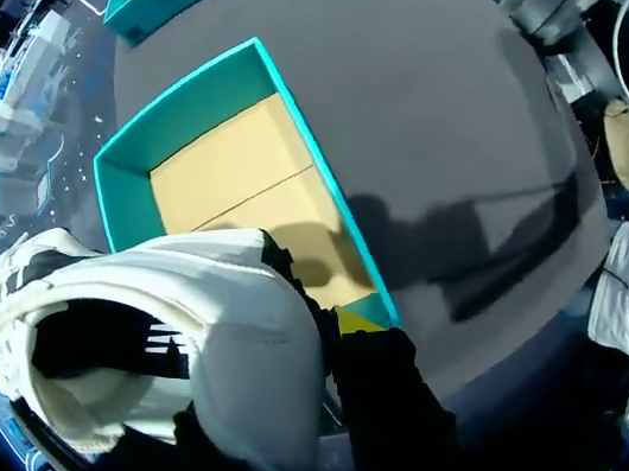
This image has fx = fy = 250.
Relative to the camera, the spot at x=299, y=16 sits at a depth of 34.9 centimeters.
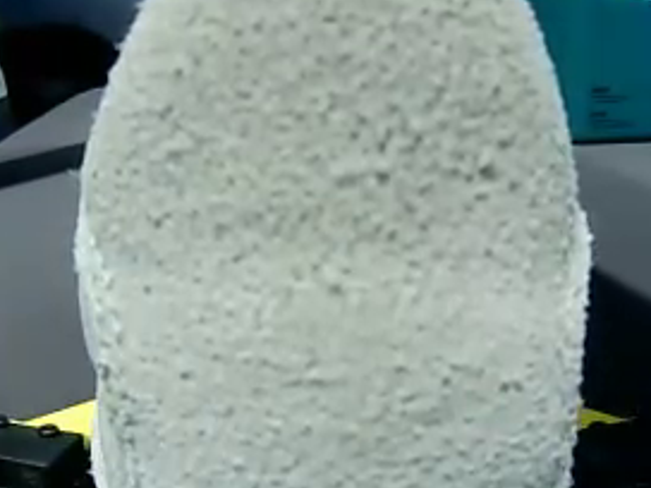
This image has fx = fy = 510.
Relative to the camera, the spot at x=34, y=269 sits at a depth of 24.9 centimeters.
